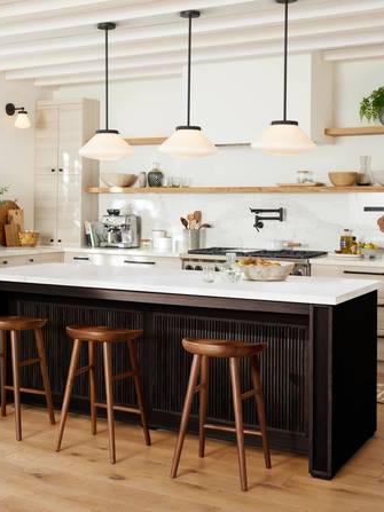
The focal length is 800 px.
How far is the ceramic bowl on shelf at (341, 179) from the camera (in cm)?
702.3
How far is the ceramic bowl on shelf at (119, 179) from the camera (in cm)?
825.8
